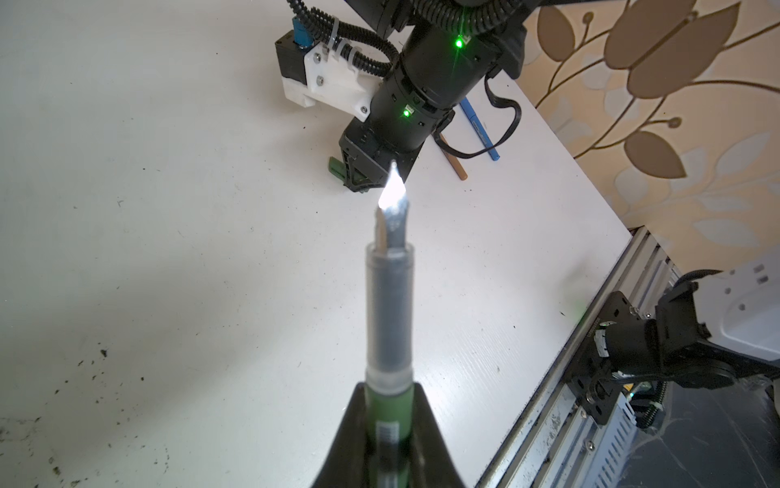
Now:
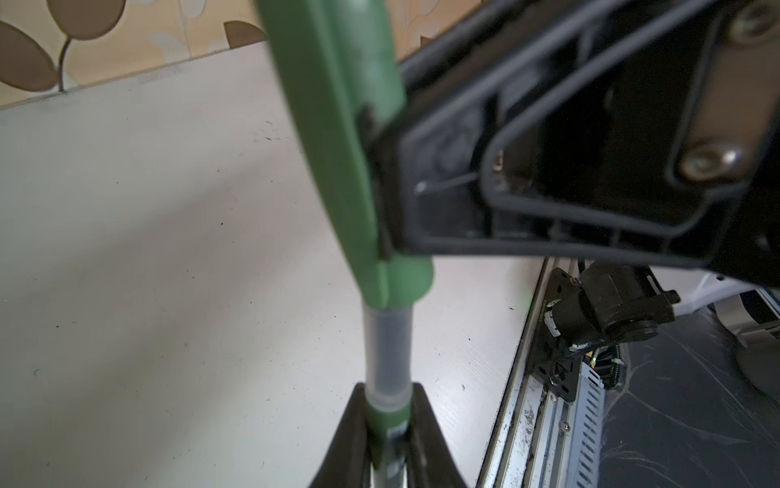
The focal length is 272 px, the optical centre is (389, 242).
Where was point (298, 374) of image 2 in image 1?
[346, 296]
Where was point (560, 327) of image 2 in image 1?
[610, 349]
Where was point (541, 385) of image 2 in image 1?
[574, 397]
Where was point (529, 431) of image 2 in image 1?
[552, 435]
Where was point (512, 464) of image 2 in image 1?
[528, 459]
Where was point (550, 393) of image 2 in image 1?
[581, 408]
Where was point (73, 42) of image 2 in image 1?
out of view
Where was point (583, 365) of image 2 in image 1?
[620, 395]
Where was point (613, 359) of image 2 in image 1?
[653, 402]
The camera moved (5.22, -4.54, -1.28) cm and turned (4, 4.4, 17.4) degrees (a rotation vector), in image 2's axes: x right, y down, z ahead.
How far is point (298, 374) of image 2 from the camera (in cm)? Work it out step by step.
Same point in image 1: (346, 296)
Lens distortion: small, but non-square pixels can throw off triangulation
Estimated depth ~ 29.0 cm
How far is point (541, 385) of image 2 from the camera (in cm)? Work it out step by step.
Same point in image 1: (574, 397)
Lens distortion: small, but non-square pixels can throw off triangulation
Estimated depth ~ 36.3 cm
